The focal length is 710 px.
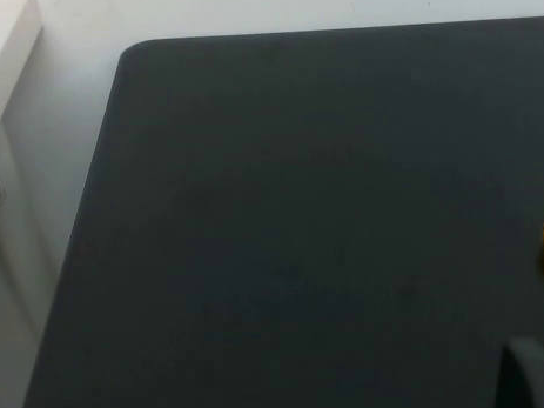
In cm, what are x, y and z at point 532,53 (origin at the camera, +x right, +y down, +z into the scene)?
(22.8, -13.1, 62.7)

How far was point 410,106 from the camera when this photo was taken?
0.566 meters

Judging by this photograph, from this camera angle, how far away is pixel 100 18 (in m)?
0.661

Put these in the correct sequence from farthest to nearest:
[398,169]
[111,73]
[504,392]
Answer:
[111,73]
[398,169]
[504,392]

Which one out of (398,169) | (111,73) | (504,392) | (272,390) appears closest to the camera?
(504,392)

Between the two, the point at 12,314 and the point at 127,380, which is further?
the point at 12,314

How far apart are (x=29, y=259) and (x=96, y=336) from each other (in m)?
0.377

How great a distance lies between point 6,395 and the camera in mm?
876

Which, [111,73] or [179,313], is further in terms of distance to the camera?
[111,73]

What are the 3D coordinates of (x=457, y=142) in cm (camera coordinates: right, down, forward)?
(13.7, -4.5, 52.6)

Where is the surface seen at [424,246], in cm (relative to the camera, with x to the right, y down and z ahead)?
(9.5, 2.6, 44.4)

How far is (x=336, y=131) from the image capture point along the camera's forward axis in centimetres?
54.3

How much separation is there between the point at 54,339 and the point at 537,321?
0.265 meters

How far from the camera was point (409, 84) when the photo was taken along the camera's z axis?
1.948 feet

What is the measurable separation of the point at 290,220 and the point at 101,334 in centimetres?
14.3

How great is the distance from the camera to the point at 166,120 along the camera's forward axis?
0.560 metres

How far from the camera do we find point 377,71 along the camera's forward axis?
2.004 ft

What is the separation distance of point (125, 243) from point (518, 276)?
24.1 centimetres

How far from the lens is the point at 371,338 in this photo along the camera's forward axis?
0.390 metres

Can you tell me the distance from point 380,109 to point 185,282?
23.2cm

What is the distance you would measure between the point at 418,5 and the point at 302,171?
25.3 centimetres

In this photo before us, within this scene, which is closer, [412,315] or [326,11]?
[412,315]

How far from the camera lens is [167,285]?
0.421 metres
